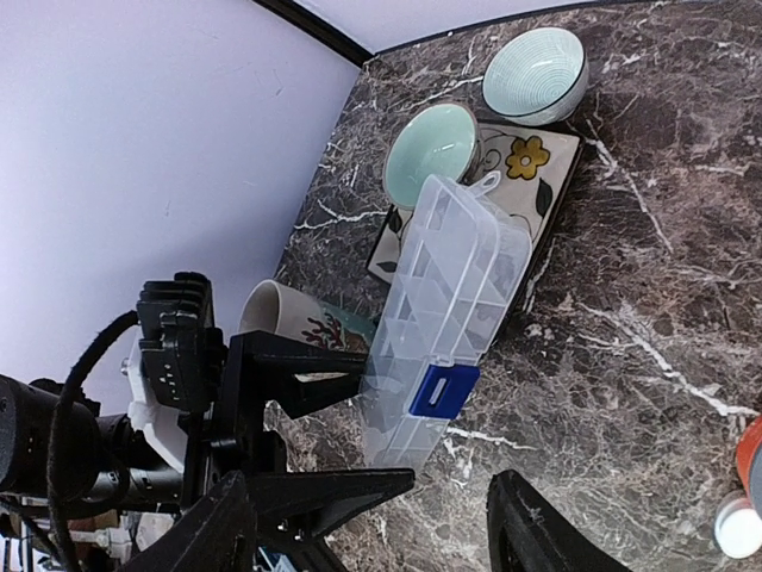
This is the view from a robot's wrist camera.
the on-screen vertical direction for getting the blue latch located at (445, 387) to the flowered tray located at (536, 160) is up
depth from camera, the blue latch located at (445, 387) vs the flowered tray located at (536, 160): closer
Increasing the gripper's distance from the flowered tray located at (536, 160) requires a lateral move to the left.
